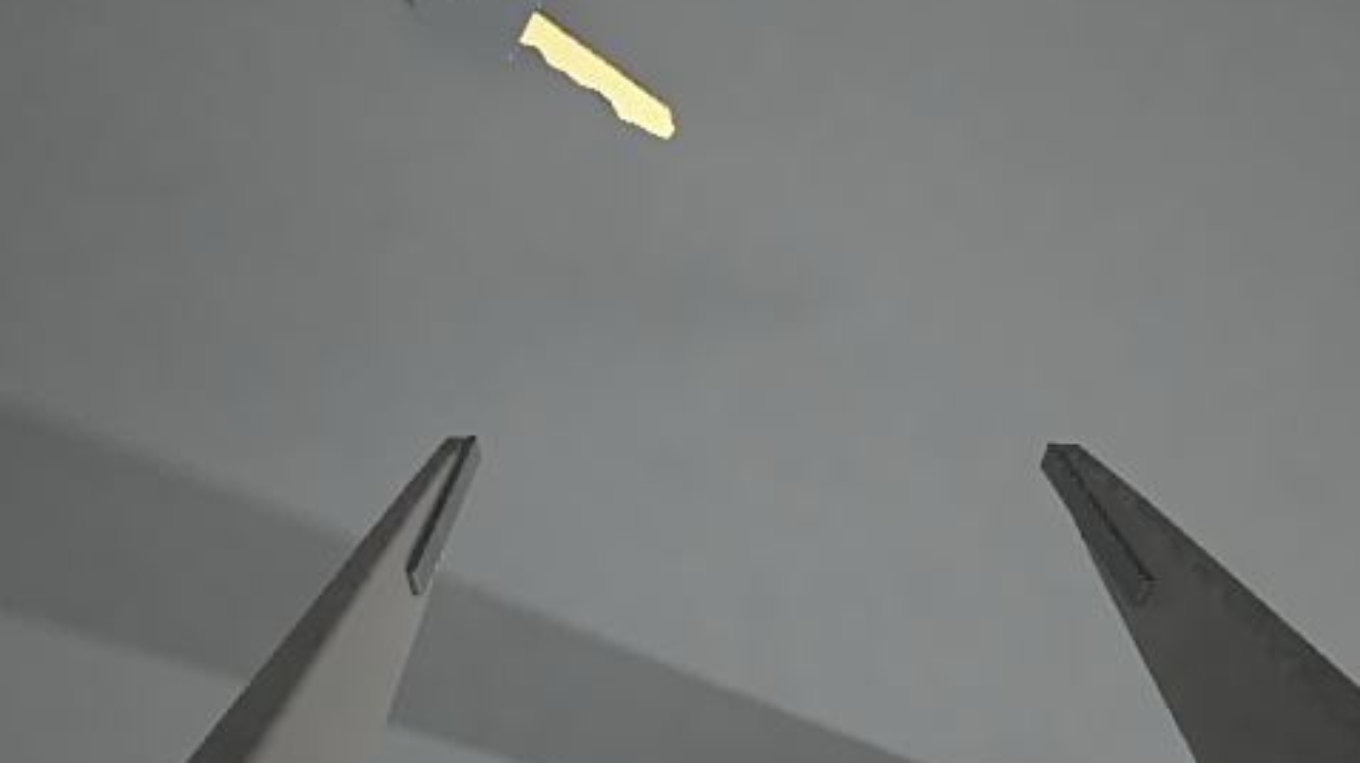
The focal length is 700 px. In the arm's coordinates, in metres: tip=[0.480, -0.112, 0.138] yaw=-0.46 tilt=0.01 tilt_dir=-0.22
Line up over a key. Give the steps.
Key: pixel (513, 18)
Where the gripper would land: (740, 304)
Offset right in the image ≈ -0.041 m
Offset up in the image ≈ 0.054 m
Image right, in the arm's axes = (cos(yaw), sin(yaw)) = (cos(-0.46), sin(-0.46)) = (0.896, -0.444)
Image up, in the arm's axes = (-sin(yaw), cos(yaw)) = (0.444, 0.896)
Move = offset right × image right + offset up × image up = -0.041 × (0.896, -0.444) + 0.054 × (0.444, 0.896) = (-0.013, 0.067) m
Target = tip + move = (0.480, -0.112) + (-0.013, 0.067) = (0.467, -0.045) m
Length of the move = √((-0.013)² + 0.067²) = 0.068 m
Lined up already (within 0.02 m)? 0.068 ≥ 0.02, so no
